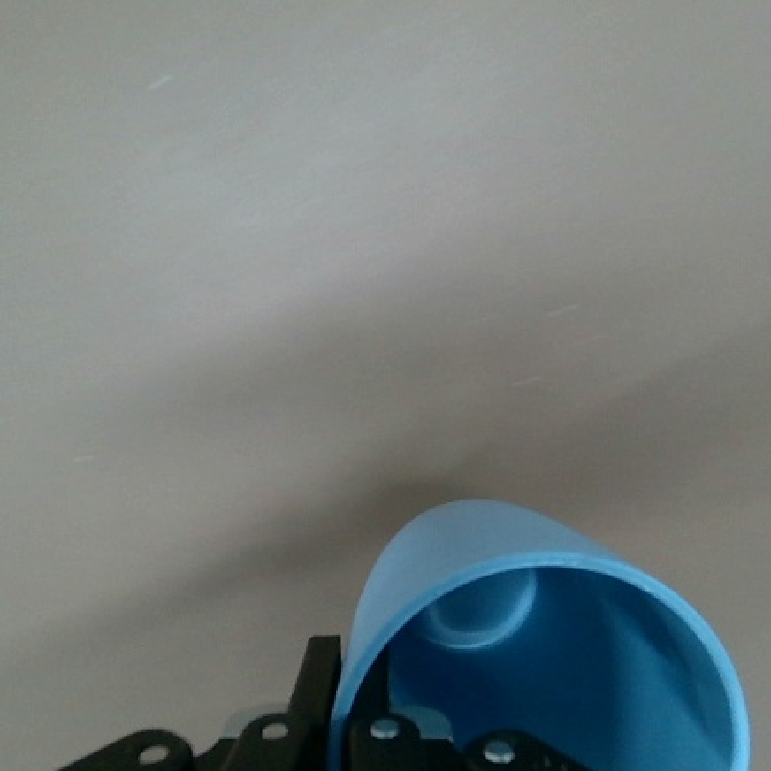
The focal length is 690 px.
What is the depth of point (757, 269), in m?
0.252
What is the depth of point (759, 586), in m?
0.287
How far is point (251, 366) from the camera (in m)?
0.254
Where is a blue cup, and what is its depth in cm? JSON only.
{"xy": [511, 623], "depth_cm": 24.2}
